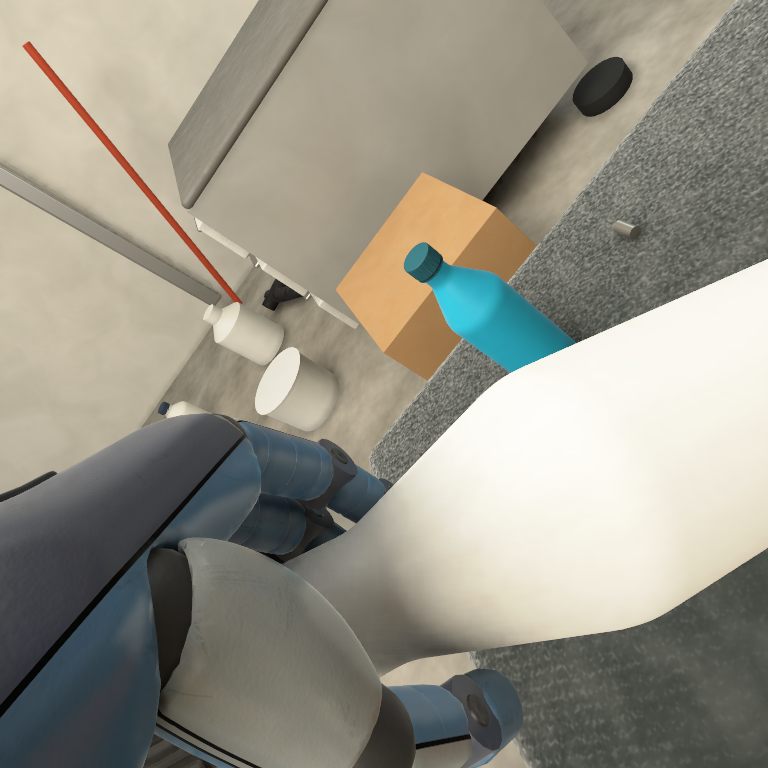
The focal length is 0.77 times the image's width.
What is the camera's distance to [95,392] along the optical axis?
456.5cm

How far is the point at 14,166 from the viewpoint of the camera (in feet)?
12.169

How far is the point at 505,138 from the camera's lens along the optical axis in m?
2.175

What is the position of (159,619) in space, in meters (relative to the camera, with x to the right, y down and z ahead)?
(-0.027, 0.028, 0.072)

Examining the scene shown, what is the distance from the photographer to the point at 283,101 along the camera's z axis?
1.875 metres

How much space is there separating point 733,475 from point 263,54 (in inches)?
87.84

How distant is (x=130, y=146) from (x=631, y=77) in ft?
10.121

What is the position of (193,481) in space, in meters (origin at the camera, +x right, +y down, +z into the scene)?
(-0.030, 0.015, 0.093)

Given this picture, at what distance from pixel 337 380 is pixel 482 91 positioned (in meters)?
1.345

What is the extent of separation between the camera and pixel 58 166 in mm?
3786

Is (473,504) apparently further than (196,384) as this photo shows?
No

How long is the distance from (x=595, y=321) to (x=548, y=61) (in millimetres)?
1781

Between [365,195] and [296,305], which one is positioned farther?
[296,305]

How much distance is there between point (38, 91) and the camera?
3.571 m

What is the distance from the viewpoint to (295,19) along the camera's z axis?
6.025 ft

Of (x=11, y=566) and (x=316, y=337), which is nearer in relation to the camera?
(x=11, y=566)

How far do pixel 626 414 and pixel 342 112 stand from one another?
204.0 cm

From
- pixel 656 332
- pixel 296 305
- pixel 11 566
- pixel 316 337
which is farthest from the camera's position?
pixel 296 305

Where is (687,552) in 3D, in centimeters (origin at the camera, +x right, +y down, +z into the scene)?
(6.1, 3.4, 11.9)

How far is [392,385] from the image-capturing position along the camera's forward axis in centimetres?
243.4

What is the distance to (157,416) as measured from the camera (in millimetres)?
4632

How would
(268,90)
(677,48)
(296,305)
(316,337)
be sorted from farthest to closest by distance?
(296,305), (316,337), (677,48), (268,90)

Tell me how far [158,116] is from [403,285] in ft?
9.757
